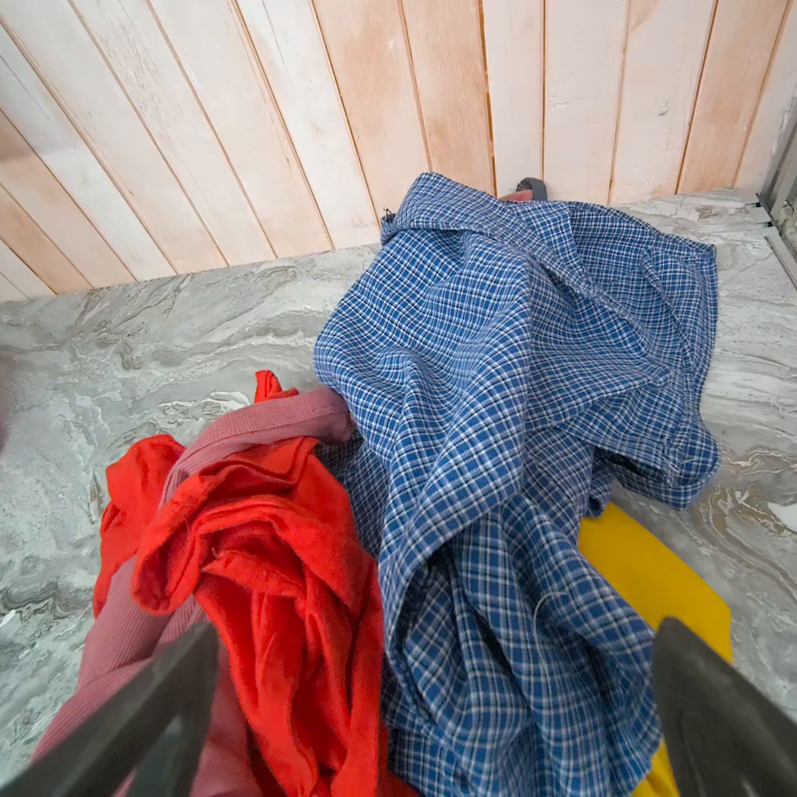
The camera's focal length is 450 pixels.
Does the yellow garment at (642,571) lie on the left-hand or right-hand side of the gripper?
Right!
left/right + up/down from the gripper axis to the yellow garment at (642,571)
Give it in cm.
It's 10.4 cm to the right and 8.5 cm down.
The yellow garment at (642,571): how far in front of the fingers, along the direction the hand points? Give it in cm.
9.5 cm in the pointing direction.
